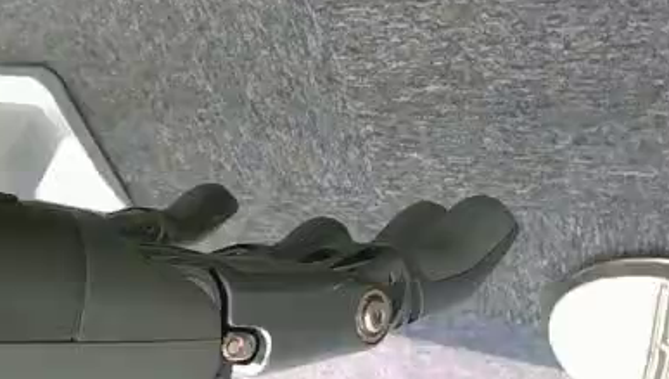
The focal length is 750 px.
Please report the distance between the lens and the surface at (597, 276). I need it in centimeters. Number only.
92.5
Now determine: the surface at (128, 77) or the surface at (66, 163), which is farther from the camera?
surface at (66, 163)
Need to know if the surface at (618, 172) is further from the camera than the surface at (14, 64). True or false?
false
